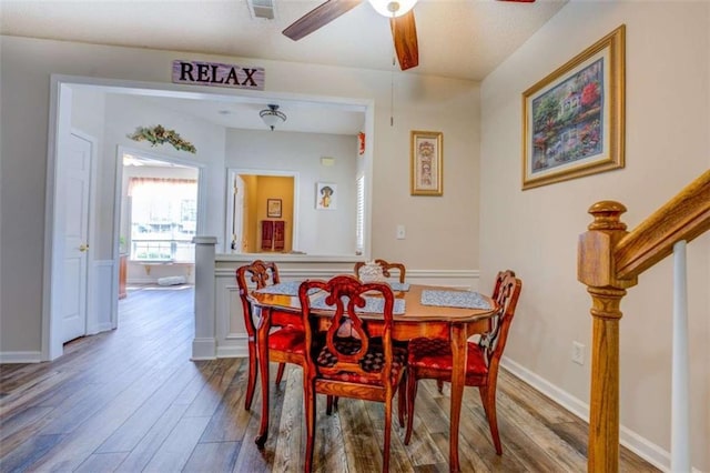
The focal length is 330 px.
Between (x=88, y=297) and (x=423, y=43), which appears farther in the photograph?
(x=88, y=297)

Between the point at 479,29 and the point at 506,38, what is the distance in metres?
0.27

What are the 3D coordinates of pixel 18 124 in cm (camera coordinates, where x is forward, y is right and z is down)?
(263, -271, -90)

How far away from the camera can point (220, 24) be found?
2.40 meters

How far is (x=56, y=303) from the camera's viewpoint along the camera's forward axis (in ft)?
8.82

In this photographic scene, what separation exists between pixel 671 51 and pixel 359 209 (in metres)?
3.68

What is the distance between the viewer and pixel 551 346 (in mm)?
2264

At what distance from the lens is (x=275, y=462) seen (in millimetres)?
1531

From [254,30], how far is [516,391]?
10.7ft

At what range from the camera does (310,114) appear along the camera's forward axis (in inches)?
170

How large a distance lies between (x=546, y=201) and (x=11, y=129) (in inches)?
164

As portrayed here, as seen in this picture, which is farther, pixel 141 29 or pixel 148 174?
pixel 148 174

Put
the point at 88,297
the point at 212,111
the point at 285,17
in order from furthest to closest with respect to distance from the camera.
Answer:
the point at 212,111 > the point at 88,297 > the point at 285,17

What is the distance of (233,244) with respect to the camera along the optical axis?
494 centimetres

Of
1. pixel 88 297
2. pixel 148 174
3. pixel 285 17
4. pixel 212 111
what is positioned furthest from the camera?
pixel 148 174

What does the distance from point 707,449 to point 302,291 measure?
183cm

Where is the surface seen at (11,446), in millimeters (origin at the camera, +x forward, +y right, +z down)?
(1607, -1691, 1035)

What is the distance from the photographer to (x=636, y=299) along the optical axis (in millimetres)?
1688

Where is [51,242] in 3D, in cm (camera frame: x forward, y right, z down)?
(265, -246, 5)

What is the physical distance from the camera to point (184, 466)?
4.92 feet

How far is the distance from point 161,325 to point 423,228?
322cm

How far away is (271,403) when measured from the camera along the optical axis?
2076mm

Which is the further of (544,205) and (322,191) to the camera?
(322,191)
